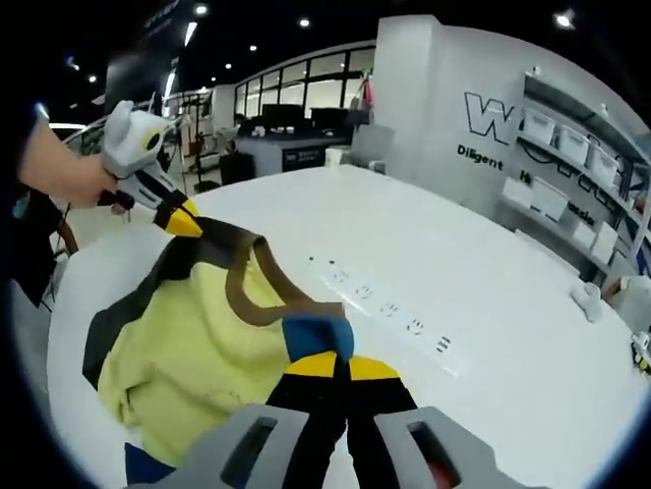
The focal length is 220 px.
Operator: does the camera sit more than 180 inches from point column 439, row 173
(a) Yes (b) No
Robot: (b) No
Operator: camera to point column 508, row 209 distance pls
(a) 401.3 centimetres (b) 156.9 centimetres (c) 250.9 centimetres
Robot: (b) 156.9 centimetres
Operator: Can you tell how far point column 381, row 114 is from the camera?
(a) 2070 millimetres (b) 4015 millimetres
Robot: (a) 2070 millimetres
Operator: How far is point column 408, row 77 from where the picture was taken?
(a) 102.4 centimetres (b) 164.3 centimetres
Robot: (b) 164.3 centimetres
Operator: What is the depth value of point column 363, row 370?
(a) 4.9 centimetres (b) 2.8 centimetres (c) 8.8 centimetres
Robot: (c) 8.8 centimetres
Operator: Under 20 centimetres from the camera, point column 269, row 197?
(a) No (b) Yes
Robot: (a) No
